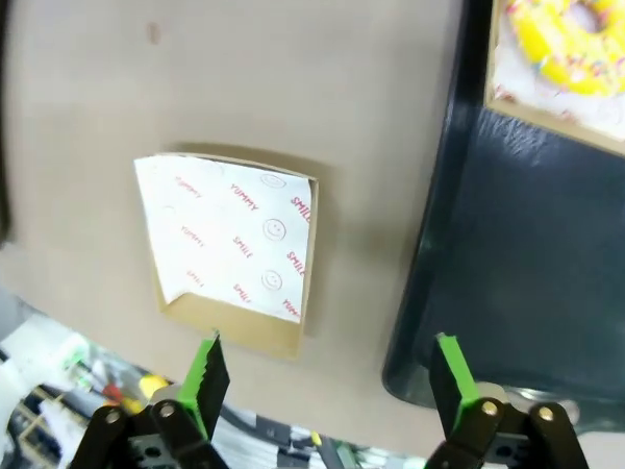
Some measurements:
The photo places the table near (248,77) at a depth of 244 mm.
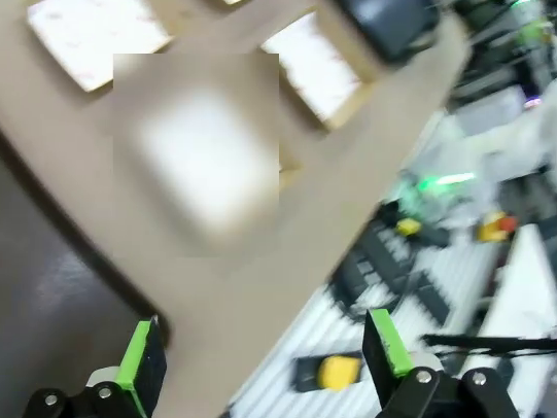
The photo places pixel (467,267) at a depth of 860 mm.
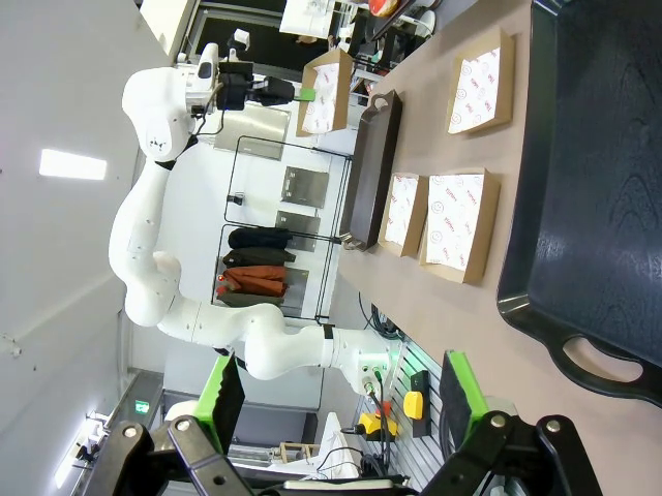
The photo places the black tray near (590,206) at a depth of 280 mm.
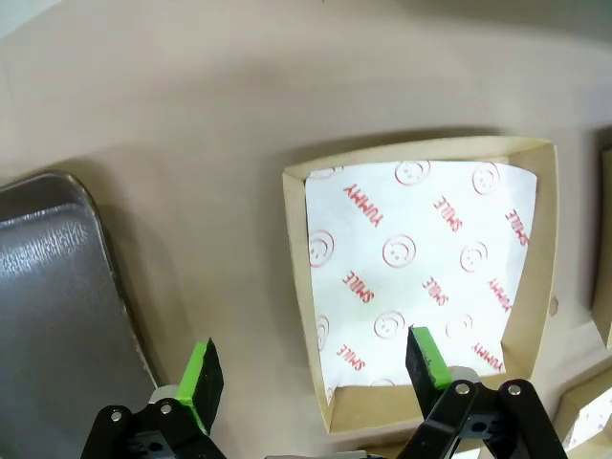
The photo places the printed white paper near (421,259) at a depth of 176 mm.
